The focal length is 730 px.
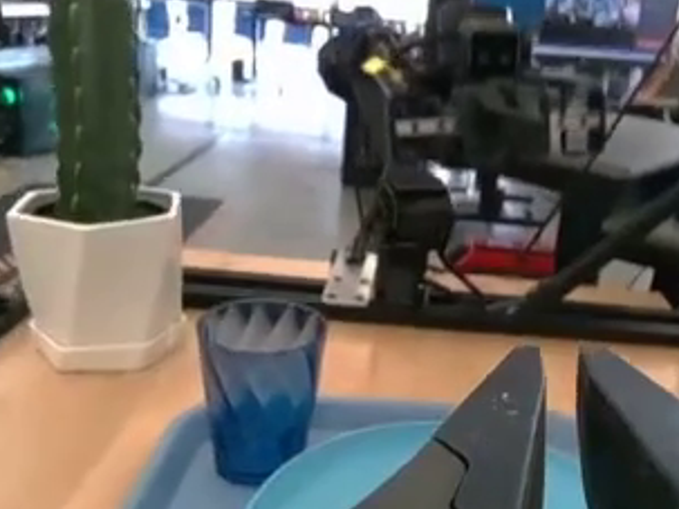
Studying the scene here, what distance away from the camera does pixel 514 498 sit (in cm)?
6.1

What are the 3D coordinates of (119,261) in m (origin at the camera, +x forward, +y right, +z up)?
(0.654, -0.178, -0.006)

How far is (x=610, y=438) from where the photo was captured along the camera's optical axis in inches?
3.09

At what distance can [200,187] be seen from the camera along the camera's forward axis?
14.171ft

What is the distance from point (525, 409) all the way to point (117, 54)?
62.3 centimetres

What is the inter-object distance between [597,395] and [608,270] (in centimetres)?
97.3

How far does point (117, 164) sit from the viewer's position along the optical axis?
670mm

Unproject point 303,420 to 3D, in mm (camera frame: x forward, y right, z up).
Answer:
(509, -22, -113)

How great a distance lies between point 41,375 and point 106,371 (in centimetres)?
5.0

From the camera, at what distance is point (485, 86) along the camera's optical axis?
1.866ft

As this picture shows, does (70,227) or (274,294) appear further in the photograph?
(274,294)

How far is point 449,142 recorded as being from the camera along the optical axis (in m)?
0.58

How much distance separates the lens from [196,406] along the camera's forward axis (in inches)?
23.56

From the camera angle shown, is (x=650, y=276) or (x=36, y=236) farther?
(x=650, y=276)

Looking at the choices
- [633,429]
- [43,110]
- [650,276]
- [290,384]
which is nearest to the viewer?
[633,429]

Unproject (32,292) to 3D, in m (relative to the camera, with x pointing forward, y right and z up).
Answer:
(0.670, -0.251, -0.032)

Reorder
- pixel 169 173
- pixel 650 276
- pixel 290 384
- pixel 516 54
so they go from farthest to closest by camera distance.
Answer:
pixel 169 173 → pixel 650 276 → pixel 516 54 → pixel 290 384

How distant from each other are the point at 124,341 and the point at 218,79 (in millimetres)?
5050

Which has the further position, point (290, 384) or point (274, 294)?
point (274, 294)

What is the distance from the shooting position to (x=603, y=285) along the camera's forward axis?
37.74 inches

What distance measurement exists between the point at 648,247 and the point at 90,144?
2.312ft

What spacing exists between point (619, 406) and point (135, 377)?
2.120 feet

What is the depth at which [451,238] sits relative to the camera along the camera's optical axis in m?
0.88
